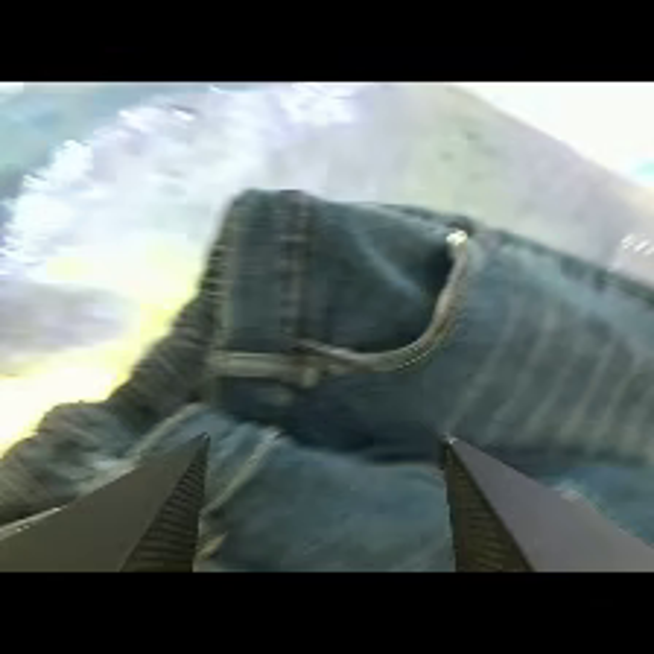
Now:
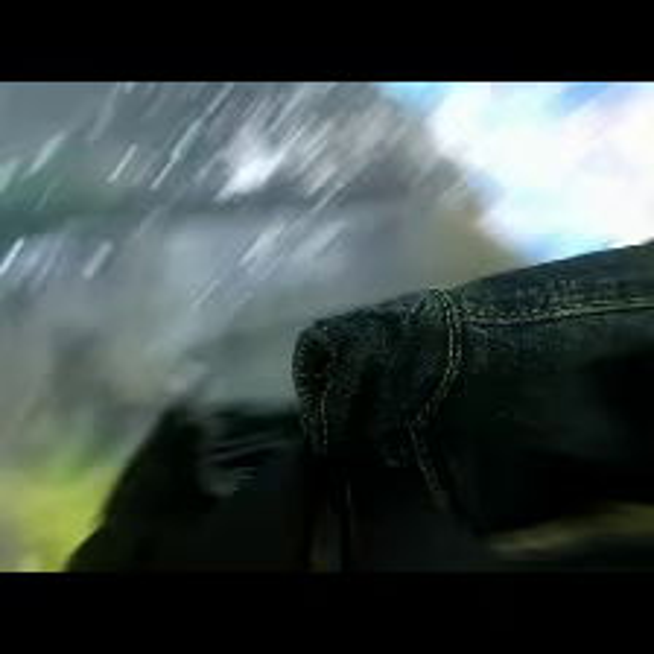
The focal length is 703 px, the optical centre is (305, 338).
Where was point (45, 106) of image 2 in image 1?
out of view
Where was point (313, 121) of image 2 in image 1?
out of view
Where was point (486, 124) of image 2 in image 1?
out of view
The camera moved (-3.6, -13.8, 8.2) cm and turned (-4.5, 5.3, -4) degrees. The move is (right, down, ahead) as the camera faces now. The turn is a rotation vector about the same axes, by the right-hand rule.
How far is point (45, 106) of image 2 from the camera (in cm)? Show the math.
Same point in image 1: out of view, so can't triangulate
Estimated depth ~ 25.8 cm
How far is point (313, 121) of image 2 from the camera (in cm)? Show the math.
Same point in image 1: out of view, so can't triangulate
Estimated depth ~ 29.2 cm
